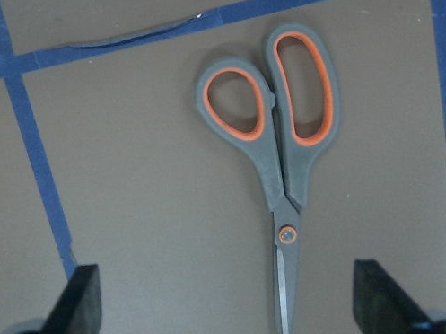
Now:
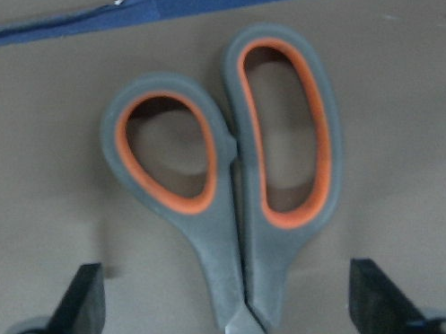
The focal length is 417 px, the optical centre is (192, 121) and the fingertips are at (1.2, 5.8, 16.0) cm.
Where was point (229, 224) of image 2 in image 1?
[272, 145]
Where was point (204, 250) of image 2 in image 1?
[258, 162]
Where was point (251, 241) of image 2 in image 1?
[286, 155]
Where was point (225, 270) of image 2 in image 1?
[271, 173]
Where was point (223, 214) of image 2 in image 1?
[268, 139]
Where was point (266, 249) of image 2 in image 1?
[296, 159]
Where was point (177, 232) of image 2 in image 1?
[240, 152]
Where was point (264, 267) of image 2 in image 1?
[295, 170]
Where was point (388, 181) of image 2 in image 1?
[369, 113]
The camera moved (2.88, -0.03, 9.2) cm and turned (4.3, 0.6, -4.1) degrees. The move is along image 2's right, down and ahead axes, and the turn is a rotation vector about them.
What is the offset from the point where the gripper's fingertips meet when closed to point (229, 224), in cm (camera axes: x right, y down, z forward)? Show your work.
In image 1: (272, 145)
Lens distortion: small
With the camera's turn undone = (272, 145) rotated by (-4.3, -0.6, 4.1) degrees = (265, 182)
Disparity in y = 182 - 224 = -42 px
Pixels from centre = 182 - 121 = 61 px
Depth = (focal length * move down - pixels from centre * move ahead) / disparity = (417 * (-0.03) - 61 * 9.2) / (-42) = (-12.51 - 561.2) / (-42) = -573.71 / (-42) = 13.7 cm
Right of the camera = (x - centre x) * depth / focal length = (229 - 192) * 13.7 / 417 = 1.2 cm
Down from the camera = (y - centre y) * depth / focal length = (224 - 121) * 13.7 / 417 = 3.4 cm
From the fingertips = (right, down, depth) - fingertips = (1.2, 3.4, 13.7) - (1.2, 5.8, 16.0) = (0.0, -2.4, -2.3) cm
Between the fingers? no
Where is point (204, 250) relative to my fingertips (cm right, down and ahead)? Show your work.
In image 1: (258, 162)
Lens distortion: small
With the camera's turn undone = (258, 162) rotated by (-4.3, -0.6, 4.1) degrees = (250, 198)
Disparity in y = 198 - 250 = -52 px
Pixels from centre = 198 - 121 = 77 px
Depth = (focal length * move down - pixels from centre * move ahead) / disparity = (417 * (-0.03) - 77 * 9.2) / (-52) = (-12.51 - 708.4) / (-52) = -720.91 / (-52) = 13.9 cm
Right of the camera = (x - centre x) * depth / focal length = (204 - 192) * 13.9 / 417 = 0.4 cm
Down from the camera = (y - centre y) * depth / focal length = (250 - 121) * 13.9 / 417 = 4.3 cm
From the fingertips = (right, down, depth) - fingertips = (0.4, 4.3, 13.9) - (1.2, 5.8, 16.0) = (-0.8, -1.5, -2.1) cm
Between the fingers? maybe
